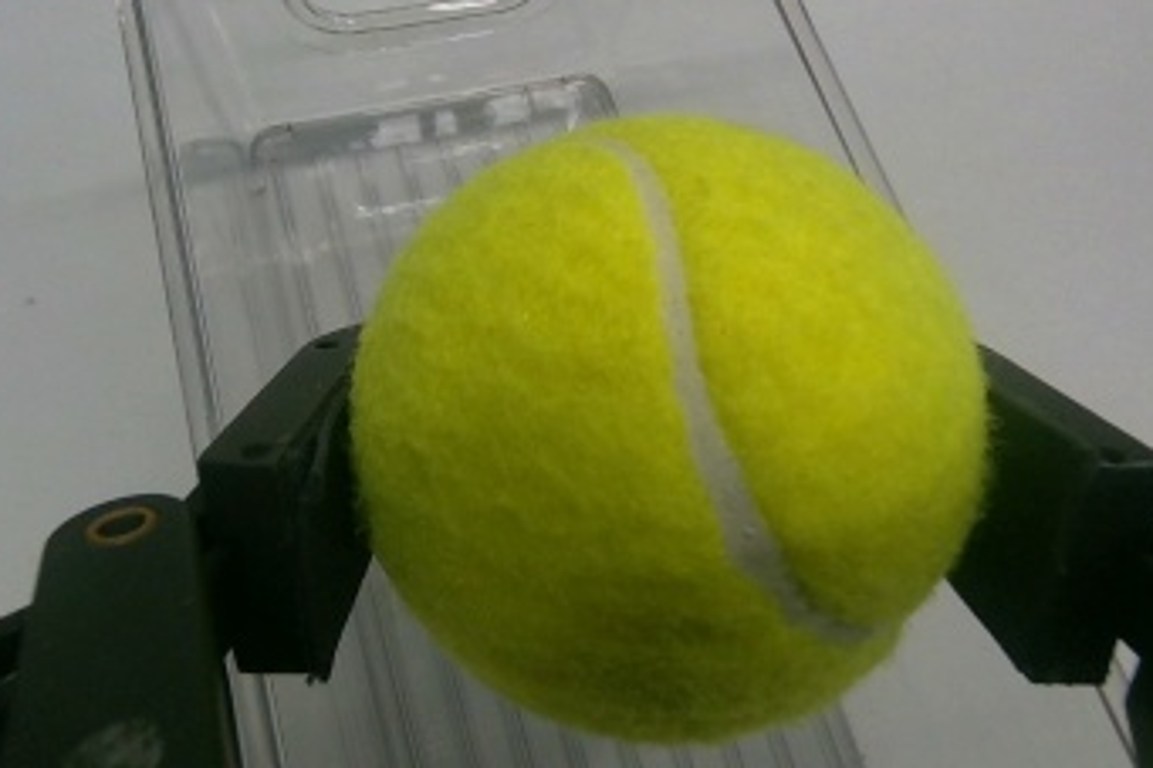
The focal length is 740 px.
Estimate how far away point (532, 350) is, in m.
0.06
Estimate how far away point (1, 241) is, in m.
0.17
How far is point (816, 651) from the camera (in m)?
0.07
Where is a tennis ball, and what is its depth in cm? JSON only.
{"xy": [664, 417], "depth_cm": 6.0}
